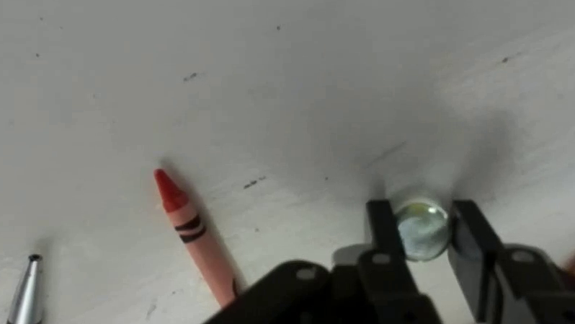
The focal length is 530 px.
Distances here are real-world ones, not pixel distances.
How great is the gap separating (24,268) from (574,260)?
7.34 inches

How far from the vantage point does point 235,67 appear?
15.8cm

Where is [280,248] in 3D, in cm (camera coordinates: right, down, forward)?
(-0.2, 2.9, 17.8)

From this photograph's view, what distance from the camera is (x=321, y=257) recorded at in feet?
0.58

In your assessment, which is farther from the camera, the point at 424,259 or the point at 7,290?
the point at 7,290

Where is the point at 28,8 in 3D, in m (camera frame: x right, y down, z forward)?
(-0.073, -0.044, 0.157)

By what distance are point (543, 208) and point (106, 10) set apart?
14.8 cm

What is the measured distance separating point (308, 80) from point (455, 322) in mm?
100

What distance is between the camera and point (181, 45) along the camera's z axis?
0.16 metres

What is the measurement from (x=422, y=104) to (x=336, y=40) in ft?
0.11

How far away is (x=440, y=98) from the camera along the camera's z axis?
157mm

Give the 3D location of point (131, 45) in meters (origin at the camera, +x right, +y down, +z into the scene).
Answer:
(-0.045, -0.034, 0.158)

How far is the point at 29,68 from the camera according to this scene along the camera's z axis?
16.3 centimetres

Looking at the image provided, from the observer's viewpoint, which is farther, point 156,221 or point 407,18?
point 156,221

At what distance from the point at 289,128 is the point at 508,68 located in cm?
6.8

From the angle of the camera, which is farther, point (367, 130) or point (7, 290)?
point (7, 290)

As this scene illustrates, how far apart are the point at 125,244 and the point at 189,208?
0.03m

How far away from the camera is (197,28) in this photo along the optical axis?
0.510 ft

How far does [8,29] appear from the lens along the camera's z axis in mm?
159

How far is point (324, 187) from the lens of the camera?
0.556 feet

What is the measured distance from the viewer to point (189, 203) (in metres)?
0.17
